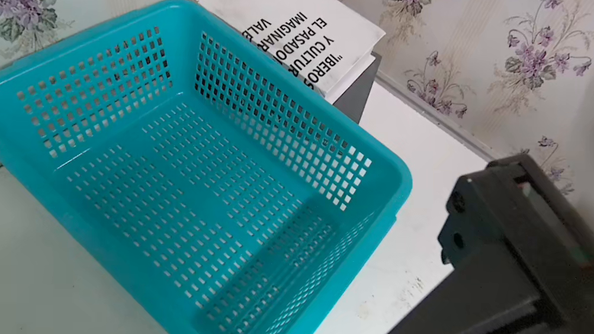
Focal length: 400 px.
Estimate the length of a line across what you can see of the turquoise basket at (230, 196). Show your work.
Real size ~ 35.5 cm
Edge pixels: (74, 35), (337, 299)
Size in pixels = sqrt((337 - 74)**2 + (299 - 35)**2) = 373 px
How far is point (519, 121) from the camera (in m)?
0.637
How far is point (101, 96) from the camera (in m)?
0.441
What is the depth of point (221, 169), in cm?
48.1
